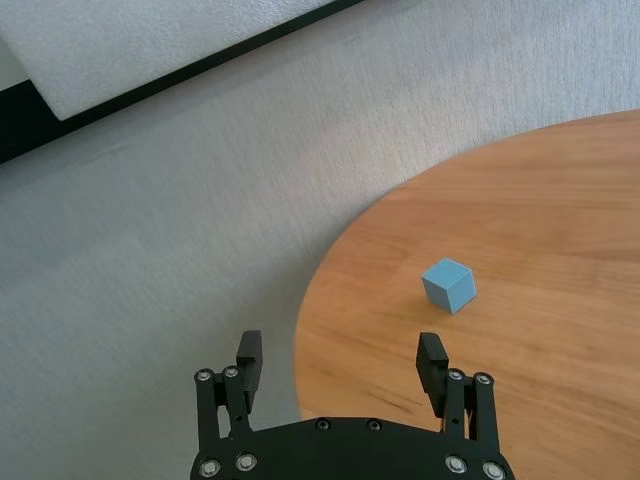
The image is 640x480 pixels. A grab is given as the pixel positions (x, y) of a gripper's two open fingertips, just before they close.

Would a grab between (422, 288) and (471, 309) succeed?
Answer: Yes

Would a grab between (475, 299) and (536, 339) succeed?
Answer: No

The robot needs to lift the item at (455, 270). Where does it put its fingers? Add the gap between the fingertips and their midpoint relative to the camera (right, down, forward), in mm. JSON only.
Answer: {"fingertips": [[405, 292], [501, 296]], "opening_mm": 83, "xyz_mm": [119, 44, 345]}

